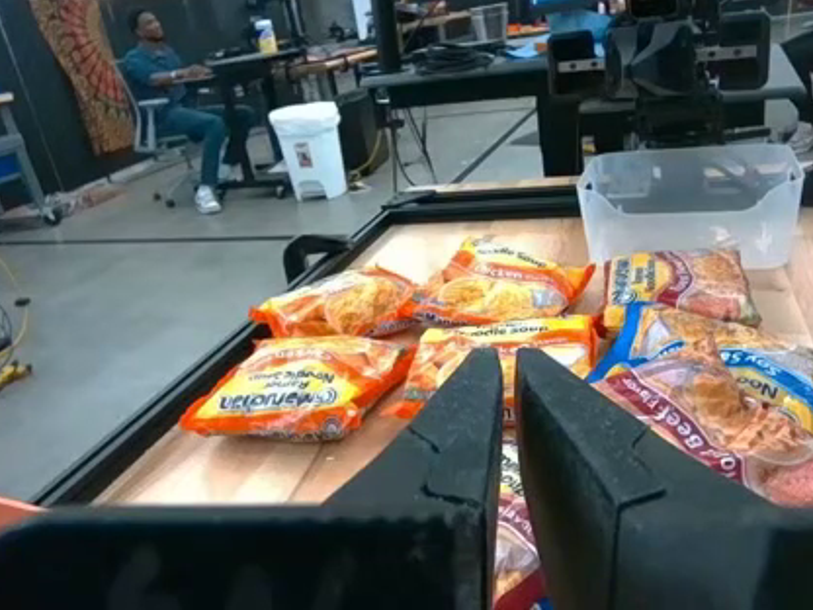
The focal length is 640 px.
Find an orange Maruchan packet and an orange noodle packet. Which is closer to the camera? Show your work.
Orange Maruchan packet: pixel (298, 393), depth ≈ 41.9 cm
Orange noodle packet: pixel (354, 305), depth ≈ 53.3 cm
Comparison: 41.9 < 53.3
Closer: orange Maruchan packet
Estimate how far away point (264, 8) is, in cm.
434.6
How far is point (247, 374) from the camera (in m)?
0.451
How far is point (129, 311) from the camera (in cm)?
292.1
